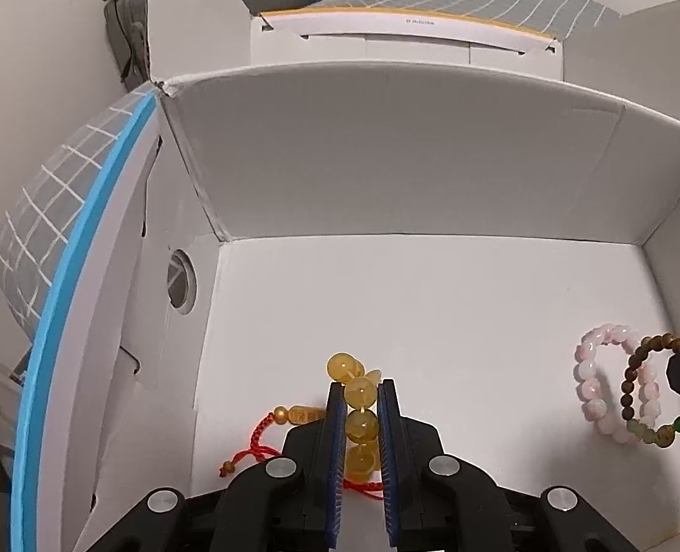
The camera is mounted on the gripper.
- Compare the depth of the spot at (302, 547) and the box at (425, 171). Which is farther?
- The box at (425, 171)
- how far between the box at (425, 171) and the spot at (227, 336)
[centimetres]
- Approx. 14.5cm
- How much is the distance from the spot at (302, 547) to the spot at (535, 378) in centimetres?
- Approx. 17.7cm
